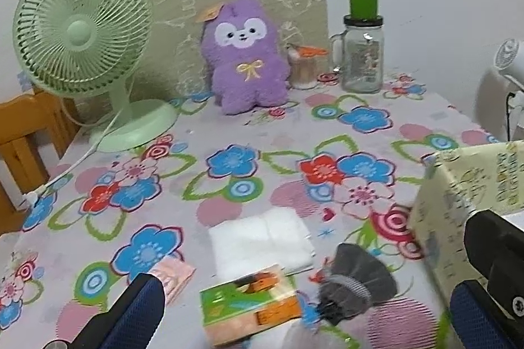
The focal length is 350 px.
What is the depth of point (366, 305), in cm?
24.3
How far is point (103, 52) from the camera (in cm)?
38.8
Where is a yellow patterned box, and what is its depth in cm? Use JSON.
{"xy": [499, 177], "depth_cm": 28.7}
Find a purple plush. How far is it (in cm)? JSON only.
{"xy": [240, 41], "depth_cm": 54.8}
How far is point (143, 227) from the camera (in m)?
0.360
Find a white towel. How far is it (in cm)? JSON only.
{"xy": [249, 246], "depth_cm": 30.3}
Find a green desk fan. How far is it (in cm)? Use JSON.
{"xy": [81, 28], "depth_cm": 34.9}
